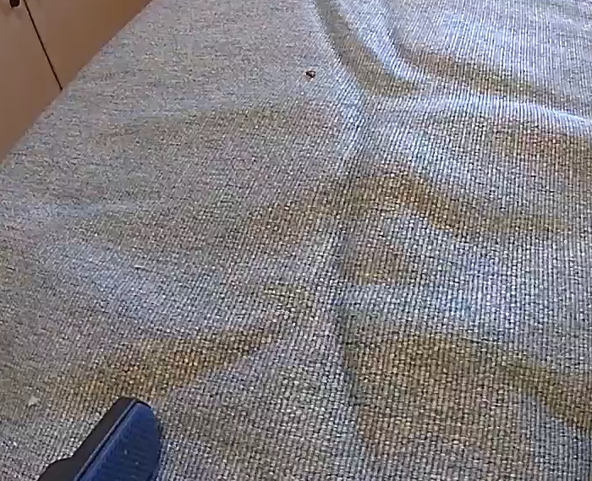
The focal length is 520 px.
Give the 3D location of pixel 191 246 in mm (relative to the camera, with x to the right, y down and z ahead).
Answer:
(-30, 2, 147)

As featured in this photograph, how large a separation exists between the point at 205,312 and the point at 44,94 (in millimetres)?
956

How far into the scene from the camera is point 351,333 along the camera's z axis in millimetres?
124

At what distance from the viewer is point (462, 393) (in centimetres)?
11.0

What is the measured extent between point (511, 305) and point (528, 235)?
2.4 centimetres

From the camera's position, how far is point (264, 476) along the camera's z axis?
105mm

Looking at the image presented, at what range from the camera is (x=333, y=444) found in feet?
0.353

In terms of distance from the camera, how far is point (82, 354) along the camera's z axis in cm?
12.9

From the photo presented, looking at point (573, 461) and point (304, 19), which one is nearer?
point (573, 461)

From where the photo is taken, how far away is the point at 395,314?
12.5cm

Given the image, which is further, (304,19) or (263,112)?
(304,19)

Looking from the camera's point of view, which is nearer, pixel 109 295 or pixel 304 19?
pixel 109 295

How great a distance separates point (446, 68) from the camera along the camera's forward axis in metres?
0.186

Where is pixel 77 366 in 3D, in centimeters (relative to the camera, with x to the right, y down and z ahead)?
(-5.9, 3.2, 12.7)

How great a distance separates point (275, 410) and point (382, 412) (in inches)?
0.96

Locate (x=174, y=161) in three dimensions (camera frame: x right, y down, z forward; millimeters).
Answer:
(-41, -26, 170)

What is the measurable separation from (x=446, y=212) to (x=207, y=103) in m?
0.098

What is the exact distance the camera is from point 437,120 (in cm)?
16.7

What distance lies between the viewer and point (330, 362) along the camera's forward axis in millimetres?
120

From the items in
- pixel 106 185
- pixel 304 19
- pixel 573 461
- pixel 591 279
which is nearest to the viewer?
pixel 573 461

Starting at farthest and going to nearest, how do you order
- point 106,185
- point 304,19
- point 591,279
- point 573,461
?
1. point 304,19
2. point 106,185
3. point 591,279
4. point 573,461

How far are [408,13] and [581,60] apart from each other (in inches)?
3.13

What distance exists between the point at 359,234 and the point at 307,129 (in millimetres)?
48
